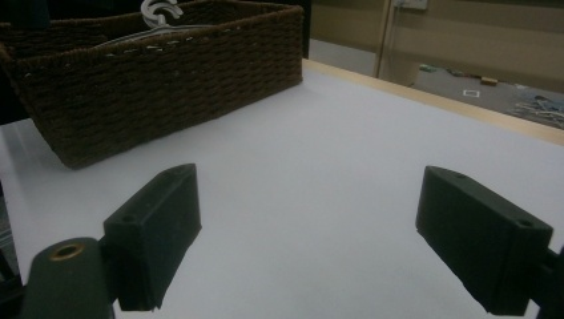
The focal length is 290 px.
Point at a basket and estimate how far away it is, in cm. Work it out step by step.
Position in the image: (165, 73)
Edges: (18, 98), (301, 65)
Size in the image = sqrt((301 - 18)^2 + (98 - 65)^2) = 285 px
Physical size: about 37.9 cm
Distance = focal length * physical size / size in the image = 290 * 37.9 / 285 = 38.6 cm
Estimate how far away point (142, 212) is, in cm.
6.9
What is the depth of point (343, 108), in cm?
43.9
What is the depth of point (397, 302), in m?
0.199
